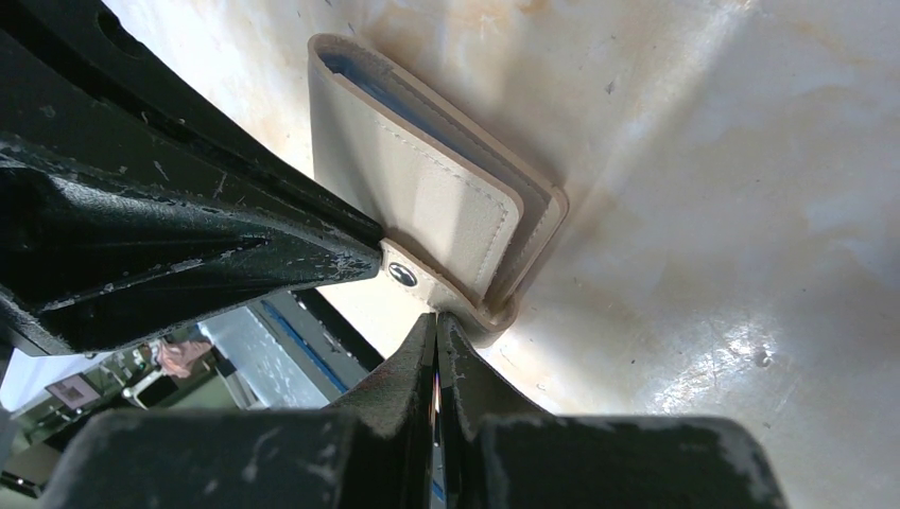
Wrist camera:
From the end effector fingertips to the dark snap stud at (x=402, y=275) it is 2.0 cm.
